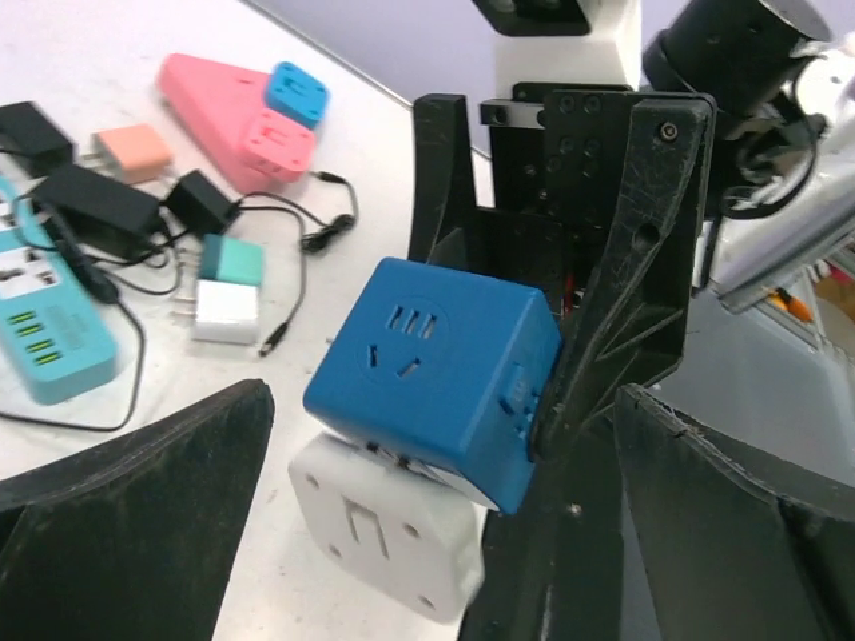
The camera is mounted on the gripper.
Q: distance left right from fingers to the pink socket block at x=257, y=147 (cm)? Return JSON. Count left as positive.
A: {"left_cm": 17.0}
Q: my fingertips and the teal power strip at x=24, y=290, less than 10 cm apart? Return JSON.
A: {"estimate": false}
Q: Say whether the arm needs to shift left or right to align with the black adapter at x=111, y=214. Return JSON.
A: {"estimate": "left"}
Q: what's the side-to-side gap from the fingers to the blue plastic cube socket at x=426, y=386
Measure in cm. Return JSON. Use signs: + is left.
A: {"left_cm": 0.5}
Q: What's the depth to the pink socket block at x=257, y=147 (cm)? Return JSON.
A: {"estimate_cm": 48.4}
